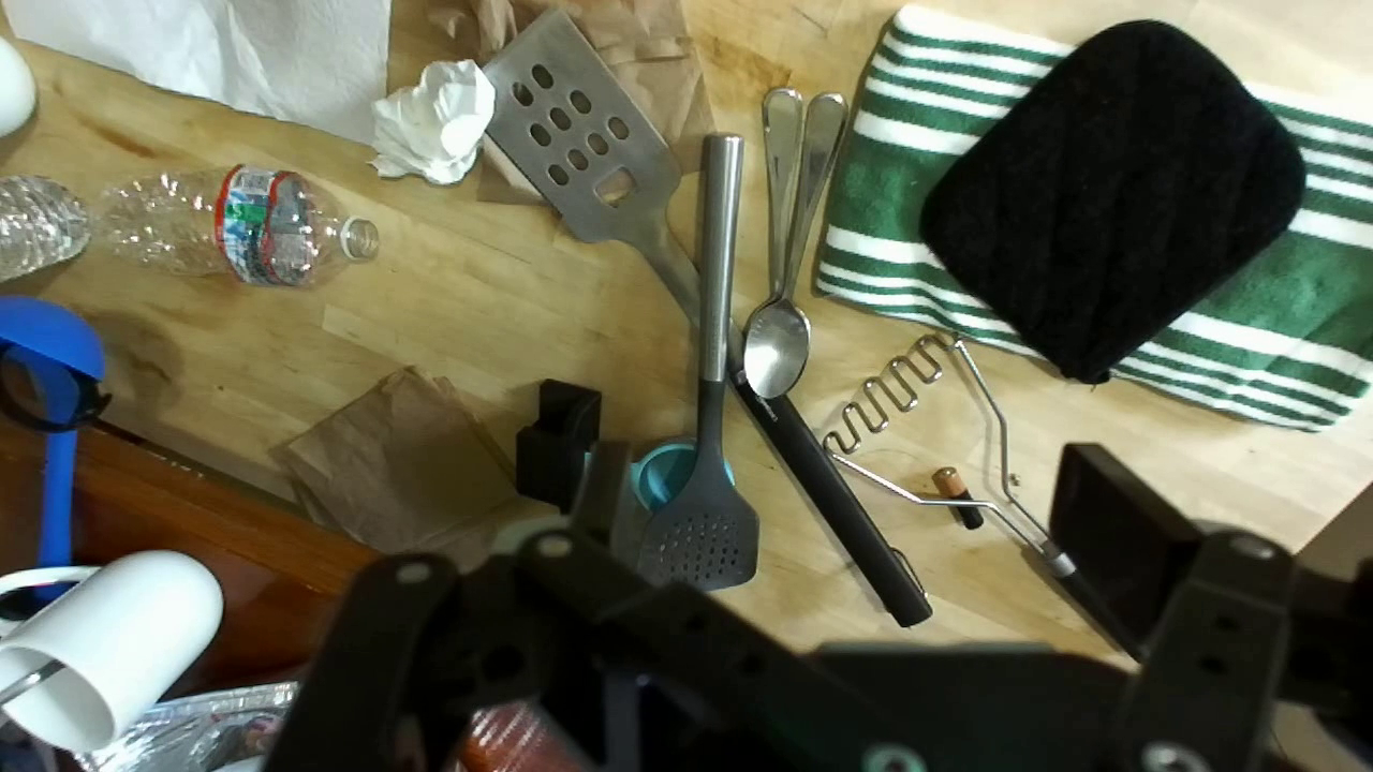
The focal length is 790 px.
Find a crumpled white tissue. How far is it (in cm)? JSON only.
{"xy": [434, 120], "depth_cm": 46.8}
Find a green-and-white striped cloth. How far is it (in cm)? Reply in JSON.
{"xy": [874, 204], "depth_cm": 46.5}
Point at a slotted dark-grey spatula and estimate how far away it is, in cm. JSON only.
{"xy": [714, 354], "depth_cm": 51.8}
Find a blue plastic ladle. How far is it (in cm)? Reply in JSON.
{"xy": [48, 332], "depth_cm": 42.3}
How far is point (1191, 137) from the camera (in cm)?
40.7
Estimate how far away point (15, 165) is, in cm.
58.3
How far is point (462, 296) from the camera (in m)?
0.566
